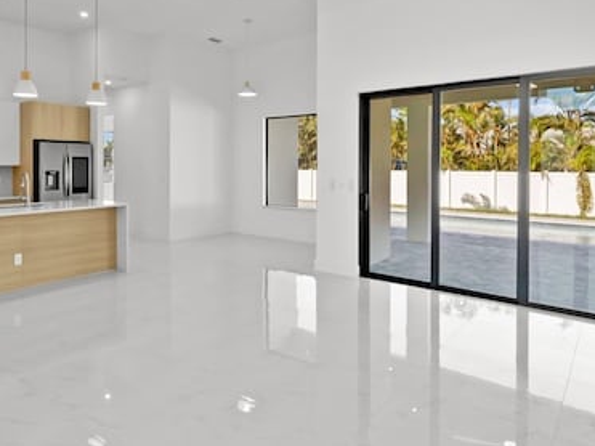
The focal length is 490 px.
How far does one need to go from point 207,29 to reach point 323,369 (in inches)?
238

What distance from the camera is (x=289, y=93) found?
8253 millimetres

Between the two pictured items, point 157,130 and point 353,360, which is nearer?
point 353,360

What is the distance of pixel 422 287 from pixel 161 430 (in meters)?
3.60

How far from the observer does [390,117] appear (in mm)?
5719

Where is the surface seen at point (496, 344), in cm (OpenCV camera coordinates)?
(141, 85, 384)

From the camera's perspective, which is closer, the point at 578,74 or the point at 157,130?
the point at 578,74

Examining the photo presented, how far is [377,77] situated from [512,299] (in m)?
2.61

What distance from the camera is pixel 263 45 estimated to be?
8.48 meters

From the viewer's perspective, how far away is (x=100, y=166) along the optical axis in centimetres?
766

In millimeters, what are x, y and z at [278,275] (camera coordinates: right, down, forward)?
(-248, 594, 5850)

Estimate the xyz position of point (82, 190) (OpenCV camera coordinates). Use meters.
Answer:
(-3.41, -0.52, 7.45)

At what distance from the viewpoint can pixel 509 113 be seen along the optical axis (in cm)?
491

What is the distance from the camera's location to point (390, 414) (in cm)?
271

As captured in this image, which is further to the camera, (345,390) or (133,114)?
(133,114)

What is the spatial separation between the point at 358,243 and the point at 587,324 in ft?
7.44

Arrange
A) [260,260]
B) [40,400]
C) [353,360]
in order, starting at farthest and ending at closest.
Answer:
[260,260] → [353,360] → [40,400]

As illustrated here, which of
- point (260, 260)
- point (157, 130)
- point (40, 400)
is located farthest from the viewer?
point (157, 130)

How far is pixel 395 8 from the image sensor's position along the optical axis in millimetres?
5270

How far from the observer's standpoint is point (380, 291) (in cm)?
525

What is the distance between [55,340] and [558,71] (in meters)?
4.70

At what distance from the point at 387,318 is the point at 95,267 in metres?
3.28

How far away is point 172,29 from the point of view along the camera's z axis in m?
7.46
